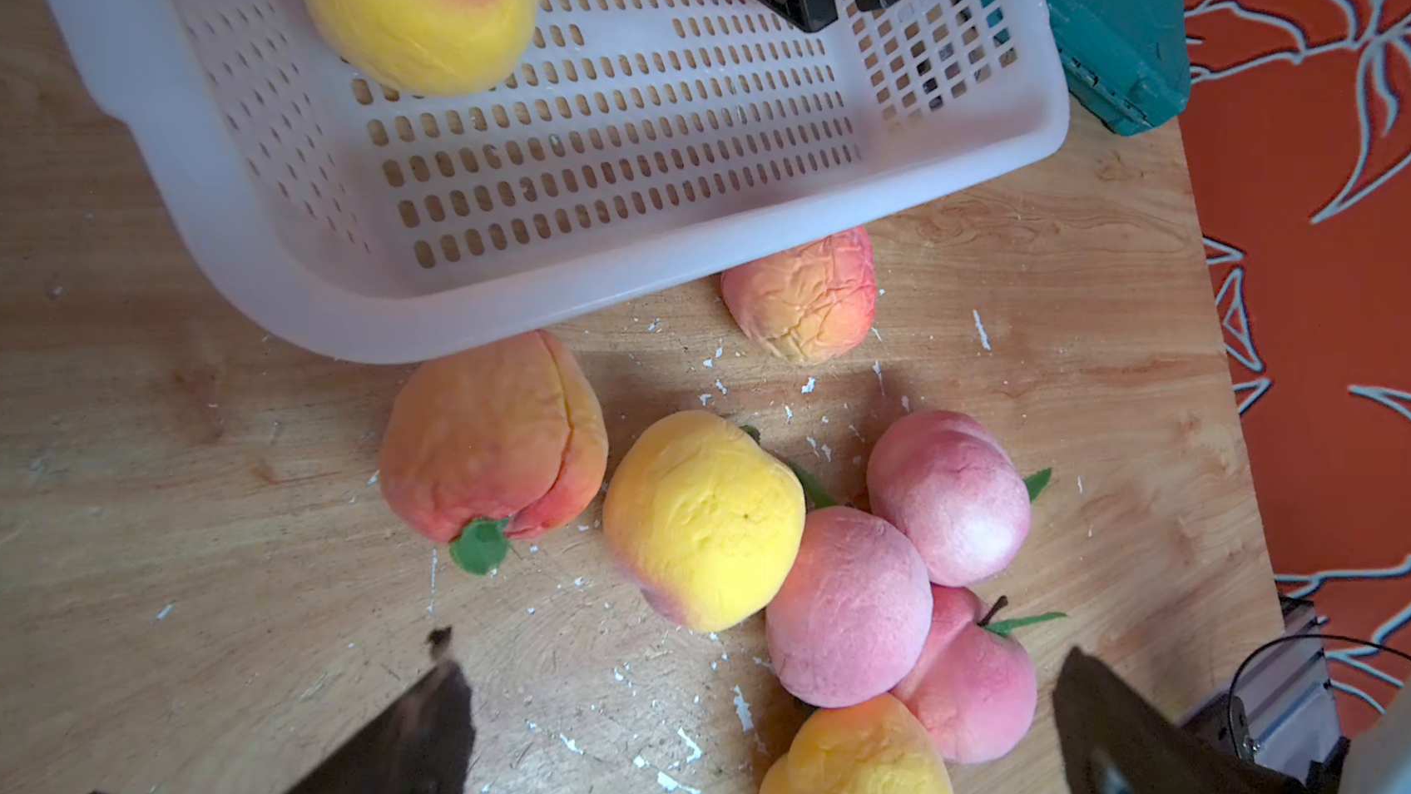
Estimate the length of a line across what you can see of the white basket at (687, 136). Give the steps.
Actual size ≈ 33.8 cm
Edges: (129, 125), (1066, 125)
Apparent size = 1066 − 129 = 937 px
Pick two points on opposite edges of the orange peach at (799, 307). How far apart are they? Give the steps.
Actual size ≈ 6.4 cm
Edges: (739, 327), (875, 282)
Apparent size = √((875 − 739)² + (327 − 282)²) = 143 px
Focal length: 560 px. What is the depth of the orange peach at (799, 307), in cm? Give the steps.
Distance from the camera = focal length × actual size ÷ apparent size = 560 × 6.4 ÷ 143 = 25.1 cm
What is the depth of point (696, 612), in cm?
20.0
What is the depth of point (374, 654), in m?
0.200
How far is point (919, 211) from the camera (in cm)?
37.6
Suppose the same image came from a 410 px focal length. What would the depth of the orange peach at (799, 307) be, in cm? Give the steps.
Distance from the camera = focal length × actual size ÷ apparent size = 410 × 6.4 ÷ 143 = 18.3 cm
